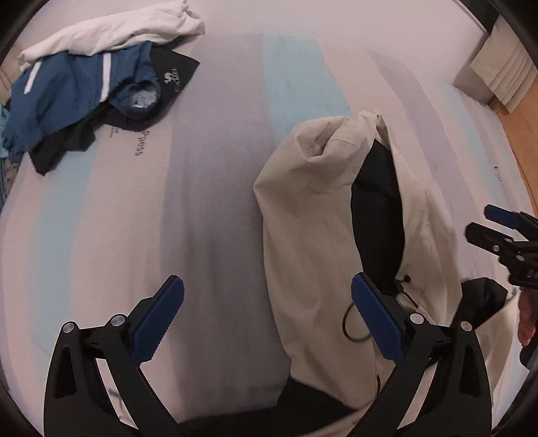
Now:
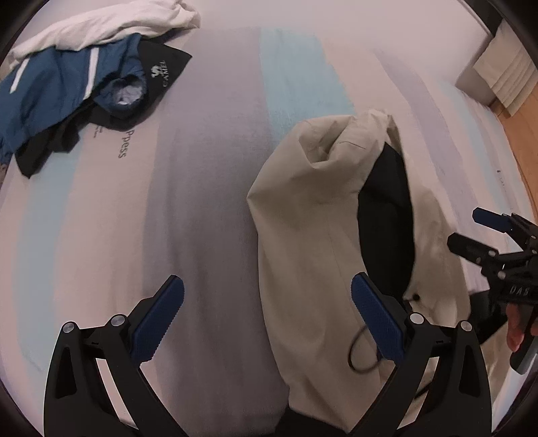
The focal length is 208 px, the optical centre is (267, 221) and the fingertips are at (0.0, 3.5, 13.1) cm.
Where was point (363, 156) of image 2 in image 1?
[353, 152]
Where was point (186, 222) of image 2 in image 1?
[200, 212]
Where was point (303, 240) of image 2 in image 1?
[302, 225]
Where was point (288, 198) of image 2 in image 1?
[288, 189]
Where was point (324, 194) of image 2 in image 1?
[319, 185]
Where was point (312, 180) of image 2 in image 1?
[308, 172]
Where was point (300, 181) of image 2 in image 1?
[298, 174]
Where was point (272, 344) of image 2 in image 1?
[275, 315]
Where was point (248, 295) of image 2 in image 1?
[254, 273]
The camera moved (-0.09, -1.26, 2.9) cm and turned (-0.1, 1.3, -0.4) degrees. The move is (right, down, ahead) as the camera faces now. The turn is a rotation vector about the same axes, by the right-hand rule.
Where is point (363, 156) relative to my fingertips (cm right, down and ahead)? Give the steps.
Match in image 1: (353, 152)
Lens distortion: significant, but it mostly cancels in the depth
Corrected for the turn = (353, 152) rotated by (0.1, -1.3, 0.4) degrees = (348, 153)
Parallax in x = 348 - 363 = -15 px
Pixels from centre = 348 - 267 = 81 px
Depth = (focal length * move right - pixels from centre * move ahead) / parallax = (208 * (-0.09) - 81 * 2.9) / (-15) = (-18.72 - 234.9) / (-15) = -253.62 / (-15) = 16.9 cm
Right of the camera ~ 8.7 cm
Down from the camera ~ -5.9 cm
From the fingertips = (right, down, depth) - fingertips = (8.7, -5.9, 16.9) - (0.0, 3.5, 13.1) = (8.7, -9.4, 3.8) cm
Between the fingers? no
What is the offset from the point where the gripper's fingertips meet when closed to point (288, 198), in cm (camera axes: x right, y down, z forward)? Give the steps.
Match in image 1: (288, 189)
Lens distortion: small
Corrected for the turn = (288, 189) rotated by (0.1, -1.3, 0.4) degrees = (283, 189)
Parallax in y = 189 - 198 = -9 px, too small to triangulate
Depth by eye ~ 15.7 cm
Right of the camera = (x - centre x) * depth / focal length = (288 - 267) * 15.7 / 208 = 1.6 cm
Down from the camera = (y - centre y) * depth / focal length = (198 - 221) * 15.7 / 208 = -1.7 cm
From the fingertips = (right, down, depth) - fingertips = (1.6, -1.7, 15.7) - (0.0, 3.5, 13.1) = (1.6, -5.2, 2.6) cm
Between the fingers? no
